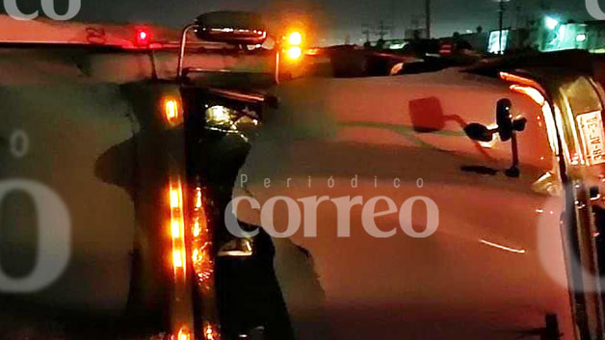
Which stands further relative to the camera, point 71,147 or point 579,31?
point 579,31

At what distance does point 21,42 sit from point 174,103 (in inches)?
52.5

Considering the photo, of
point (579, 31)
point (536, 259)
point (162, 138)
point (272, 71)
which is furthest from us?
point (579, 31)

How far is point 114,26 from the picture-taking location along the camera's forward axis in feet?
20.6

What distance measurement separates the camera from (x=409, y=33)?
120ft

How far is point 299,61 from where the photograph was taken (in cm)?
544

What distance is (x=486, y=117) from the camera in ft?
12.6

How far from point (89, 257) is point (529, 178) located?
2.12 metres

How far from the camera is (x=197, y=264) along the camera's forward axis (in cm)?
438

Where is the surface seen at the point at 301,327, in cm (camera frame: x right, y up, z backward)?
(-1, -63, -378)

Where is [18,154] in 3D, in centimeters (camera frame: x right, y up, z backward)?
(-134, 7, -454)

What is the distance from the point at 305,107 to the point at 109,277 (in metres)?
1.29

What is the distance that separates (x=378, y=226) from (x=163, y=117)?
4.15 ft

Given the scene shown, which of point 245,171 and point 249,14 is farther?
point 249,14

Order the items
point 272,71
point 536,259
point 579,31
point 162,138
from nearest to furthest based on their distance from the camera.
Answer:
point 536,259 < point 162,138 < point 272,71 < point 579,31

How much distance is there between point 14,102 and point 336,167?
1.73 meters

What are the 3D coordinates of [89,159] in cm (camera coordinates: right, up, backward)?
(-99, 5, -446)

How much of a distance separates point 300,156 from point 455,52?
257 centimetres

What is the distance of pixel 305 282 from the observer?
149 inches

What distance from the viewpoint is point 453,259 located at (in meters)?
3.54

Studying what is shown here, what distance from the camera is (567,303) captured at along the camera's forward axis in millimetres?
3535

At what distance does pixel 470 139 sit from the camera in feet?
12.3

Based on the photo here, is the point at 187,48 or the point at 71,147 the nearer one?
the point at 71,147
